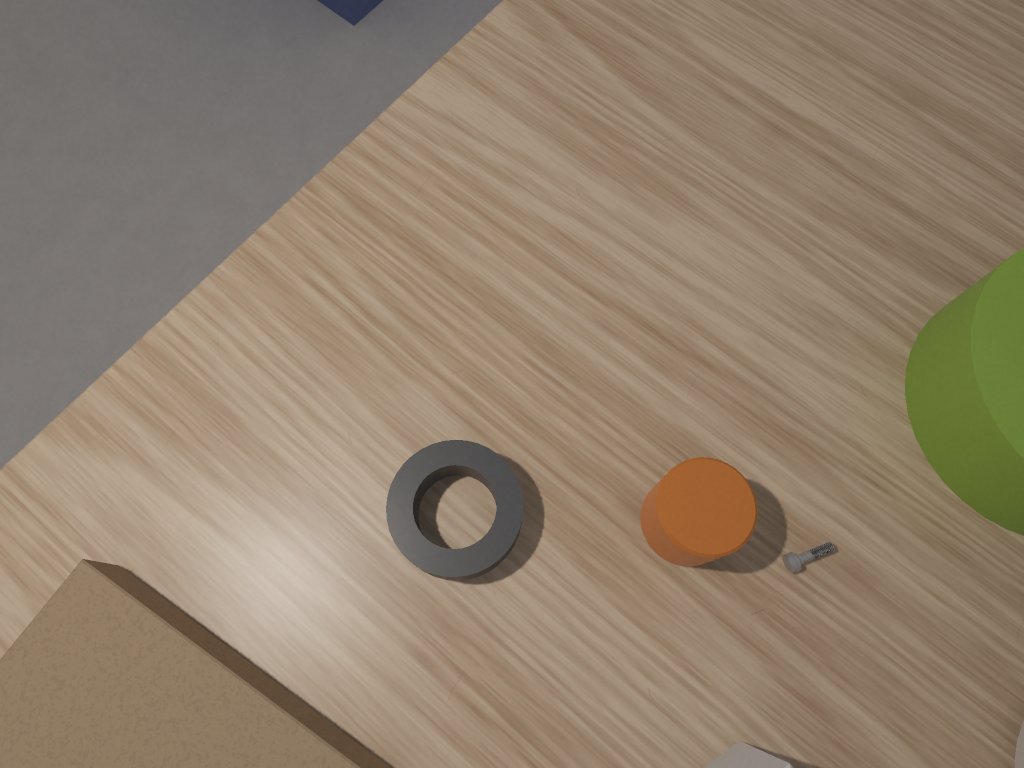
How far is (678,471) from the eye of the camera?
269mm

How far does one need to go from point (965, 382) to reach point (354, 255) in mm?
255

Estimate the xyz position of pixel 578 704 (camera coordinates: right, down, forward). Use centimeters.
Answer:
(2.5, 12.0, 27.8)

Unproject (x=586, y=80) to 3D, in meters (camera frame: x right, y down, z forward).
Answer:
(0.037, -0.152, 0.370)

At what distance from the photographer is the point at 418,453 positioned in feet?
0.947

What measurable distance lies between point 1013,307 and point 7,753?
0.389 metres

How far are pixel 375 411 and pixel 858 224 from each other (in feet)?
0.780

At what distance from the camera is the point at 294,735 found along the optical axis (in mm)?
248

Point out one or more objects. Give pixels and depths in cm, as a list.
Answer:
- cylinder [699,512]: 26.5 cm

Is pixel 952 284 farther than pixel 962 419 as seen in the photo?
Yes

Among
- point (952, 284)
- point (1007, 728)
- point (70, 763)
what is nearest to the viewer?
point (70, 763)

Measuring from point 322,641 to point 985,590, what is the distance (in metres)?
0.260

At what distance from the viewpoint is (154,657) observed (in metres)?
0.256

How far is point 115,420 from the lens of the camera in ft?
1.023

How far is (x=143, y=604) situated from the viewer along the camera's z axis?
262 mm

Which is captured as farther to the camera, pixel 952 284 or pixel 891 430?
pixel 952 284

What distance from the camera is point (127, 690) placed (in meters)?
0.252

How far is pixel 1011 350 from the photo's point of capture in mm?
273
